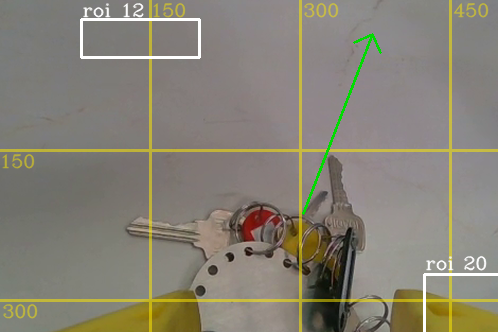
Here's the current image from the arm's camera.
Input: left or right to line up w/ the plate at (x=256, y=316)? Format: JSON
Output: {"value": "left"}
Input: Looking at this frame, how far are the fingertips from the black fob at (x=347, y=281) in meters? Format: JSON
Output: {"value_m": 0.102}
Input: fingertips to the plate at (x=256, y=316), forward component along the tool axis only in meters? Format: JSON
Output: {"value_m": 0.063}
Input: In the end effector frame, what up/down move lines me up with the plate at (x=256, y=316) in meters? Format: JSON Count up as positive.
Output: {"up_m": -0.069}
